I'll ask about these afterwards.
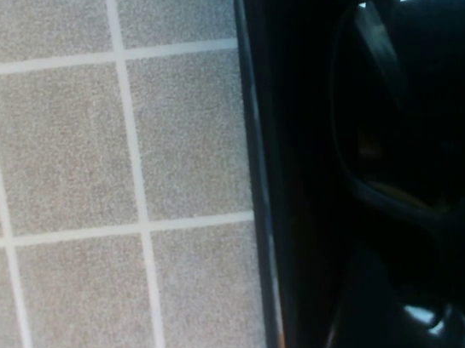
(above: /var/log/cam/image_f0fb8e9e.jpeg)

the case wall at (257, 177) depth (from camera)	14 cm
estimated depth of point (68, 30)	14 cm
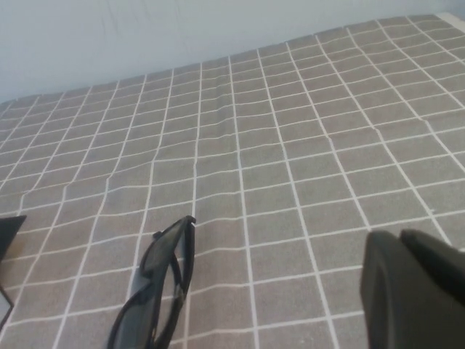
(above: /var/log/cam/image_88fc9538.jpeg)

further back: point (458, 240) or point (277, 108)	point (277, 108)
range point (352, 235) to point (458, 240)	7 cm
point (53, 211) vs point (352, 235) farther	point (53, 211)
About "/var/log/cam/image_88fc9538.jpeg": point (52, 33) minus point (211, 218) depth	33 cm
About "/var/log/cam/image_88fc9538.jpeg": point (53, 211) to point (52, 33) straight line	40 cm
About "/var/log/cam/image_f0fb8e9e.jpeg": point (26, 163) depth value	14 cm
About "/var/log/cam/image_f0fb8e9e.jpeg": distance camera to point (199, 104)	14 cm
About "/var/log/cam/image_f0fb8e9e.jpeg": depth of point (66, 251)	15 cm
